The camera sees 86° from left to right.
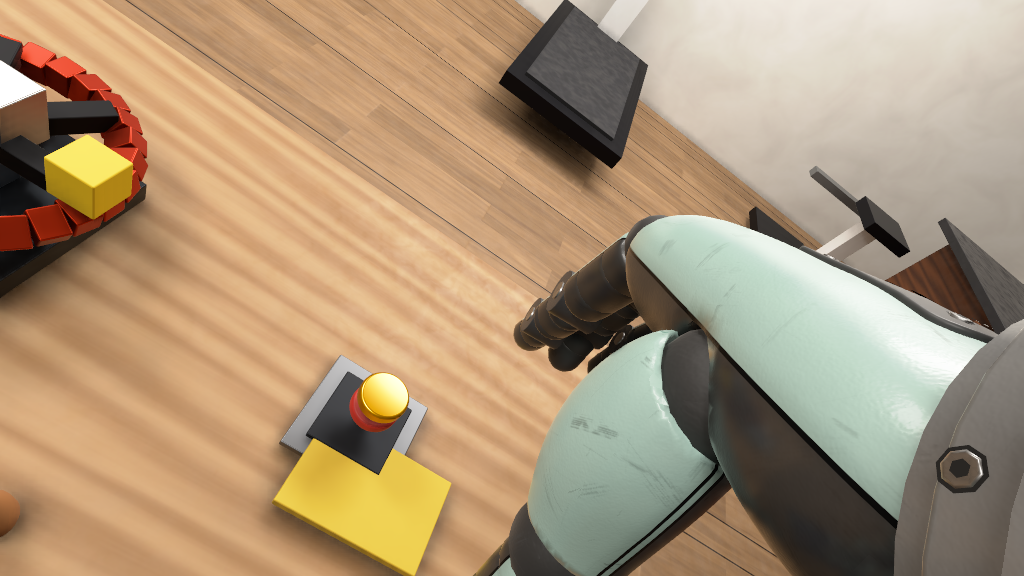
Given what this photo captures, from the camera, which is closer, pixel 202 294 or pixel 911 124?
pixel 202 294

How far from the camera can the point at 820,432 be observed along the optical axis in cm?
6.1

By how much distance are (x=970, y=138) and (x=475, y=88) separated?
322.8 cm

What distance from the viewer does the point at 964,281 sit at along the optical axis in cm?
236.9

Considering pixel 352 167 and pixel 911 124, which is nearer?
pixel 352 167

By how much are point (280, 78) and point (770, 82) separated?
3089 millimetres

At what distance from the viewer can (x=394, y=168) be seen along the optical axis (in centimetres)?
219.1

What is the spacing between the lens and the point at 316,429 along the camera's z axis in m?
0.653

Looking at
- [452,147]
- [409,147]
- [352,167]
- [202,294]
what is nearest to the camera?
[202,294]

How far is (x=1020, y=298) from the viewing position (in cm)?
241.4

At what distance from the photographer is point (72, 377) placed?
1.879 feet

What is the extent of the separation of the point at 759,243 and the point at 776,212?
4.553 meters

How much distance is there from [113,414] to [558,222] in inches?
84.71

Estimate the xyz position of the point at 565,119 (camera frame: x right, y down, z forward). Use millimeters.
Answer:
(260, -819, 2663)

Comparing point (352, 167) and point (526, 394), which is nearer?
point (526, 394)

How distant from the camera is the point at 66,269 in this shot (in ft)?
2.057

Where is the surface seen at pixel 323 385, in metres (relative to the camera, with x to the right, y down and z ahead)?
(-0.239, 0.124, 0.695)

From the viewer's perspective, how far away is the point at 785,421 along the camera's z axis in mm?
65

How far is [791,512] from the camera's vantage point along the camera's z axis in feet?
0.205

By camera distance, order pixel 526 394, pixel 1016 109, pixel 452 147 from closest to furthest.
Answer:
pixel 526 394, pixel 452 147, pixel 1016 109

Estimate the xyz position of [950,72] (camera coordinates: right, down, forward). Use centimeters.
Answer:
(267.7, -131.6, 334.4)

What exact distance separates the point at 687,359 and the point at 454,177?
7.679 ft

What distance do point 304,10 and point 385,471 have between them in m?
2.439
